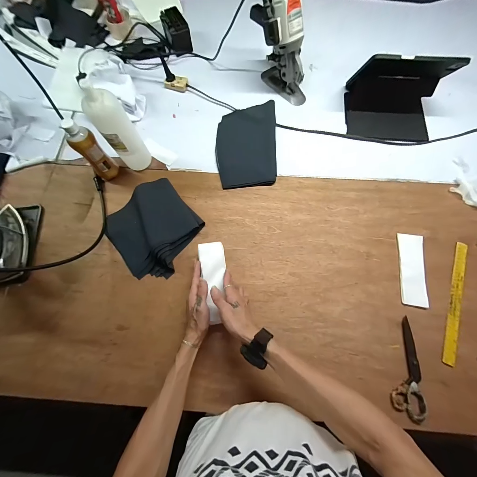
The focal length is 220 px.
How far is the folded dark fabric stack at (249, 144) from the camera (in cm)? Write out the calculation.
Opposite edges: (246, 108), (245, 187)
True size ≈ 25.1 cm
Apparent size = √((246 - 245)² + (187 - 108)²) = 79 px
Depth = focal length · true size / apparent size = 220 · 25.1 / 79 = 69.9 cm
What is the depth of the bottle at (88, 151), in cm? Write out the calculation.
Opposite edges: (61, 119), (117, 176)
True size ≈ 21.4 cm
Apparent size = √((117 - 61)² + (176 - 119)²) = 80 px
Depth = focal length · true size / apparent size = 220 · 21.4 / 80 = 58.9 cm
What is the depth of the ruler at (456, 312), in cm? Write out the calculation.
Opposite edges: (461, 242), (448, 366)
True size ≈ 30.4 cm
Apparent size = √((461 - 448)² + (366 - 242)²) = 125 px
Depth = focal length · true size / apparent size = 220 · 30.4 / 125 = 53.5 cm
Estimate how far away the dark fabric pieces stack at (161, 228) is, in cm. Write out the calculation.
Opposite edges: (114, 212), (169, 277)
True size ≈ 23.2 cm
Apparent size = √((169 - 114)² + (277 - 212)²) = 85 px
Depth = focal length · true size / apparent size = 220 · 23.2 / 85 = 60.0 cm
